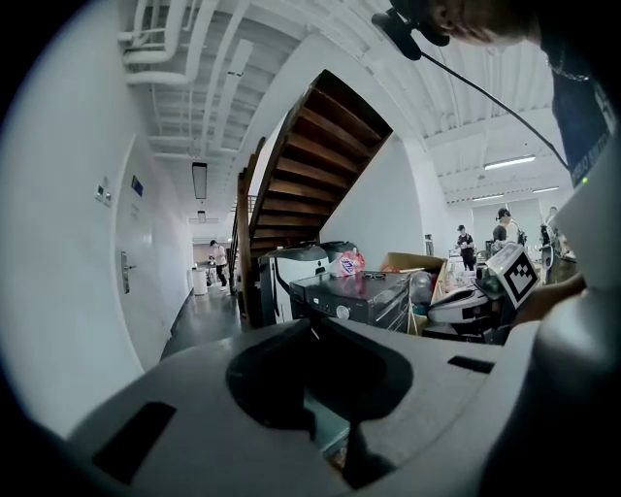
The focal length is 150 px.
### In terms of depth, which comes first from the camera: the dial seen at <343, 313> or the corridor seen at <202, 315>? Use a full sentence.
Looking at the dial seen at <343, 313> and the corridor seen at <202, 315>, the camera sits closer to the dial.

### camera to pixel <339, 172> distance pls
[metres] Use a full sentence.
The range from the camera to pixel <339, 172> is 1.90 m.

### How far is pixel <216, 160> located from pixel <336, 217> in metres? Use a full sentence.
The straight-line distance between pixel <216, 160> and pixel <336, 217> is 2.17 m.

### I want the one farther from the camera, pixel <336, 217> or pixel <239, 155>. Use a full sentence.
Of pixel <336, 217> and pixel <239, 155>, the more distant from the viewpoint is pixel <336, 217>.

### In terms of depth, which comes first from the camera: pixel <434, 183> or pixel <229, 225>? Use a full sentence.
Depth-wise, of pixel <434, 183> and pixel <229, 225>, the nearer is pixel <434, 183>.

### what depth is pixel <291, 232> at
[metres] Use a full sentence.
Pixel <291, 232> sits 2.52 m from the camera.

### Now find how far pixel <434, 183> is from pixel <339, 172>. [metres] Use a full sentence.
As the crow flies, pixel <339, 172> to pixel <434, 183> is 1.55 m.

